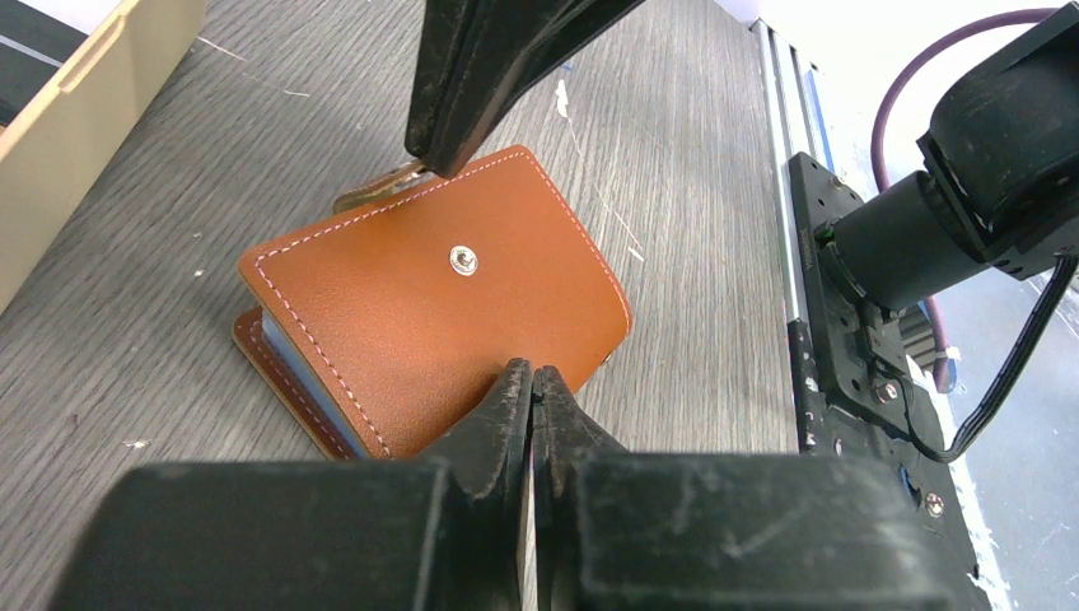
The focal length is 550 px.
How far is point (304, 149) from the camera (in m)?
0.17
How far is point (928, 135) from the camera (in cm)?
27.5
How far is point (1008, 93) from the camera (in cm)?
23.4
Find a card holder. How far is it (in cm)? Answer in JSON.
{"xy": [451, 279], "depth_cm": 14.7}
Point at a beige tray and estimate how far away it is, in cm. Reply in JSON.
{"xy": [61, 139], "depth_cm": 10.4}
